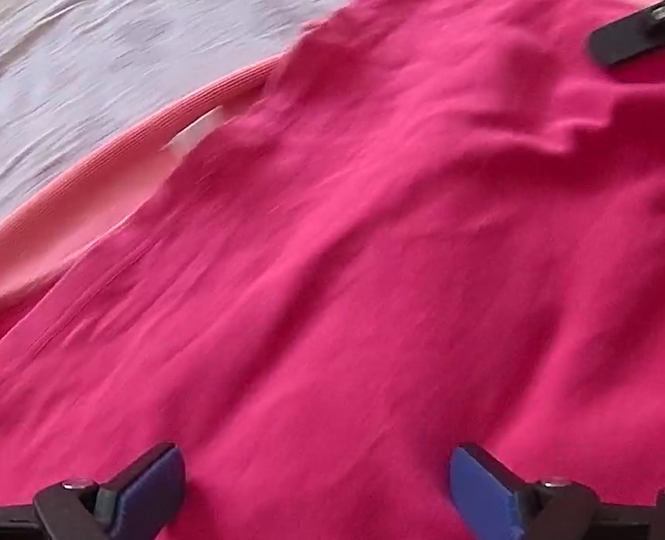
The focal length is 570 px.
1. Checking: how far is the spot at pixel (x=117, y=465) from my camera right now (millimeters)?
157
2. Which is closer to where the photo was taken from, the spot at pixel (x=128, y=53) or the shirt at (x=415, y=250)?
shirt at (x=415, y=250)
3. Distance, the spot at pixel (x=117, y=465) to the shirt at (x=415, y=250) (millimeters)?
118
4. what is distance of the spot at pixel (x=463, y=231) to the camera
In millimeters, please.
195
5. How far apart are the spot at pixel (x=632, y=158) and the spot at pixel (x=345, y=258) in real space, point to point (millimeters)?
129
6. dist the spot at pixel (x=651, y=181) to the spot at pixel (x=128, y=53) (millimeters)?
290
7. Estimate the distance between the camera and the spot at pixel (x=345, y=258). In millimeters, please.
192
8. Any idea how far the spot at pixel (x=69, y=247) is from the spot at pixel (x=463, y=231) (millimeters)?
155
